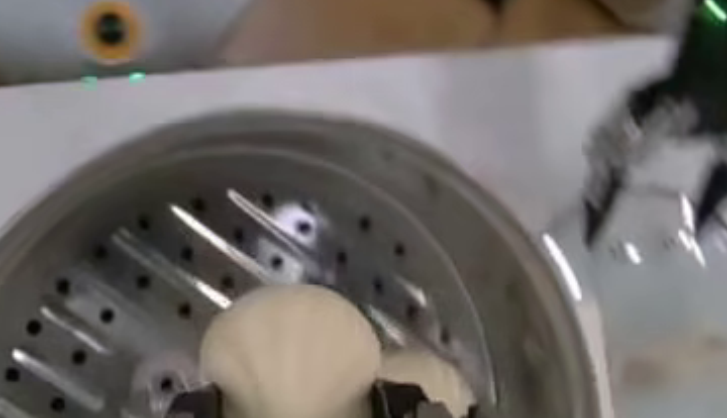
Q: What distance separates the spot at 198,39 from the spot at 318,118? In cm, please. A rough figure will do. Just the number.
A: 81
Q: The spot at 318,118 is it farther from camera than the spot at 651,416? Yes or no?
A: No.
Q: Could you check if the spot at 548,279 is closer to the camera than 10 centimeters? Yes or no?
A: No.
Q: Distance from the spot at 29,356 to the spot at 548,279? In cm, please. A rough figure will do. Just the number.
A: 24
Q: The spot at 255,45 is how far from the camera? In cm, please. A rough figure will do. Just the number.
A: 128
